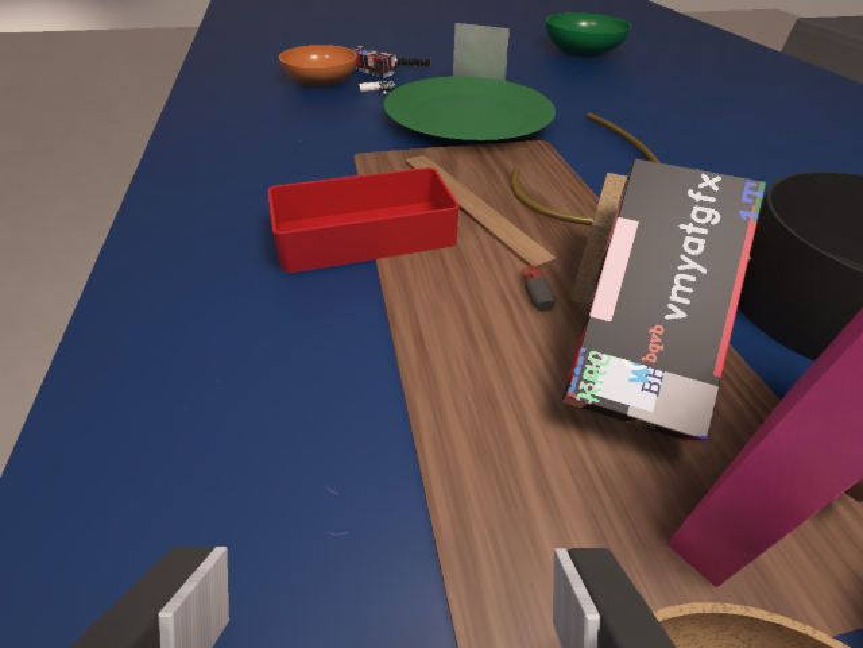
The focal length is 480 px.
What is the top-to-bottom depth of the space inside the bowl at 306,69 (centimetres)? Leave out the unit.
2.4
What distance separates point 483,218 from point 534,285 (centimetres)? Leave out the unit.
9.8
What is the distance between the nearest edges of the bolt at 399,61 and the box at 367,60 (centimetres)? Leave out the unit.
1.4
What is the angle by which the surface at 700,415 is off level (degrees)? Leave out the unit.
34
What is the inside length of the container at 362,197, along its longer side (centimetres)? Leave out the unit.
12.7
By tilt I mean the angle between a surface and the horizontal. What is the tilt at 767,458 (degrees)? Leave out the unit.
90
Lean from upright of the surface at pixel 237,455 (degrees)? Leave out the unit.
90
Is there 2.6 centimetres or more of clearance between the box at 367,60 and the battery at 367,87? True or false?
true
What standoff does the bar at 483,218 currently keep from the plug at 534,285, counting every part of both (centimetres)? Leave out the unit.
0.7
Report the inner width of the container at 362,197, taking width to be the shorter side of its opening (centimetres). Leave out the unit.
6.2
